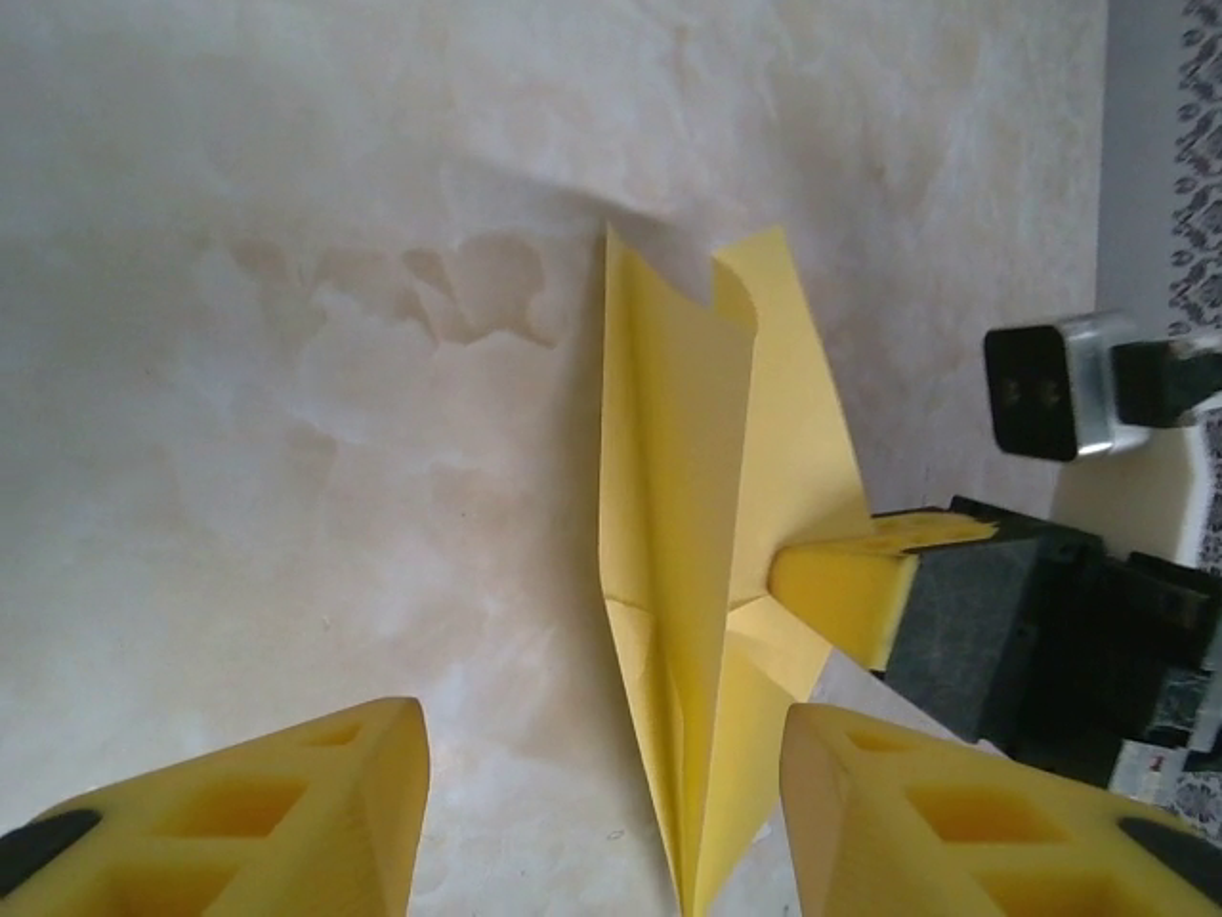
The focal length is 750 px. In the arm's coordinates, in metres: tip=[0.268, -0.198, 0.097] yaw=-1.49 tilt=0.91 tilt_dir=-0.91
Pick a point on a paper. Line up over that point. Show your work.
Paper: at (728, 449)
Where the gripper would land: (302, 630)
Error right in the picture ≈ 0.074 m
Error up in the picture ≈ 0.037 m
Picture right, in the arm's axes = (cos(yaw), sin(yaw)) = (cos(-1.49), sin(-1.49)) = (0.081, -0.997)
Picture up, in the arm's axes = (-sin(yaw), cos(yaw)) = (0.997, 0.081)
Move = error right × picture right + error up × picture up = 0.074 × (0.081, -0.997) + 0.037 × (0.997, 0.081) = (0.043, -0.071) m
Goal = tip + move = (0.268, -0.198) + (0.043, -0.071) = (0.311, -0.269) m
Length of the move = √(0.043² + (-0.071)²) = 0.083 m
Lined up before moving (within 0.02 m)? 0.083 ≥ 0.02, so no
